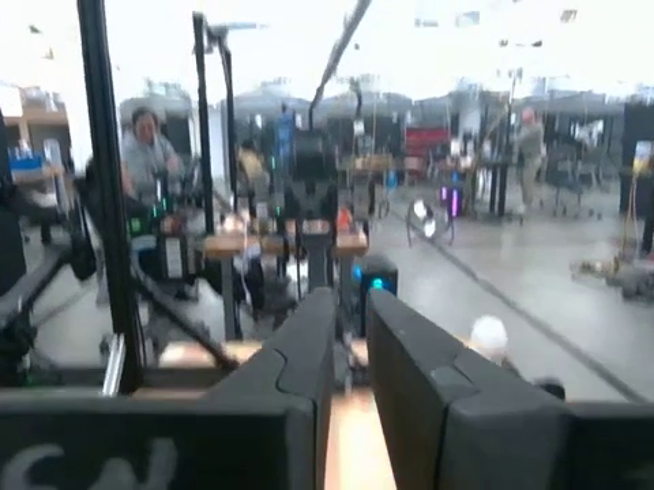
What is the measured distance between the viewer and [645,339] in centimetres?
301.8

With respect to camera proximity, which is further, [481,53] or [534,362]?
[481,53]

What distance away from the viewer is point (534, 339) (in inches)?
117.66

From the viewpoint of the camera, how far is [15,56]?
3.97 metres

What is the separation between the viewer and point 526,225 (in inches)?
227.76

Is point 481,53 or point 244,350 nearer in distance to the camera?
point 244,350

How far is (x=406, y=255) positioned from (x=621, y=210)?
2475 millimetres

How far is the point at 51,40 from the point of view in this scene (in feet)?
13.27

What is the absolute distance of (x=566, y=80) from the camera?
5.04 meters

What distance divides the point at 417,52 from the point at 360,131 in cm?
104.4

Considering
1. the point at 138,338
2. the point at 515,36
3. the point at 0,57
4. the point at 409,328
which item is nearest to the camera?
the point at 409,328

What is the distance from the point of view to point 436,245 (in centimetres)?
513.7

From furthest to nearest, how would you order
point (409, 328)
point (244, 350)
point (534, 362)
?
point (534, 362) > point (244, 350) > point (409, 328)

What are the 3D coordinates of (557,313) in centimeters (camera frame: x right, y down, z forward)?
(174.7, 52.3, 343.1)

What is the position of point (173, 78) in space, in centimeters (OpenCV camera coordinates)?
(-137.0, -148.9, 384.8)

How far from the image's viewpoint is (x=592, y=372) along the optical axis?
259.8 centimetres

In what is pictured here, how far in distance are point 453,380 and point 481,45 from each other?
5583 mm

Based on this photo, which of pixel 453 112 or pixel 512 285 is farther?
pixel 453 112

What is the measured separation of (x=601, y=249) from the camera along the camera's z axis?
4.93 metres

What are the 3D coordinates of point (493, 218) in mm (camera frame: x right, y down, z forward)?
(2065, -330, 5590)

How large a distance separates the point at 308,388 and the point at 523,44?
574.6 cm

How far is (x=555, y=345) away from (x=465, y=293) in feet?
2.96

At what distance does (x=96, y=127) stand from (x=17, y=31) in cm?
448.5
